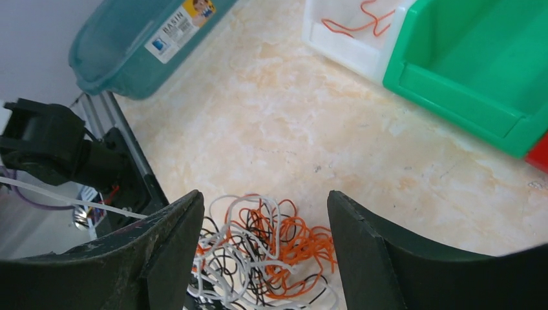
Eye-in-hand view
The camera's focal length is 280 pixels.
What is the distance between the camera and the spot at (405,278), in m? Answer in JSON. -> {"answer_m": 0.066}
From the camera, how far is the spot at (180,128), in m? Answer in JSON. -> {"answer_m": 0.422}
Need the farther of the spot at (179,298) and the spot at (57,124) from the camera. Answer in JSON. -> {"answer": "spot at (57,124)"}
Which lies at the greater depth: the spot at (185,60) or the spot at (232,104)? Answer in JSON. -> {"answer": "spot at (185,60)"}
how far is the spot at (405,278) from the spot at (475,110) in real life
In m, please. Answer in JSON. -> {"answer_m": 0.191}
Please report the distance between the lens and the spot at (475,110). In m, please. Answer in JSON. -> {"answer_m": 0.204}
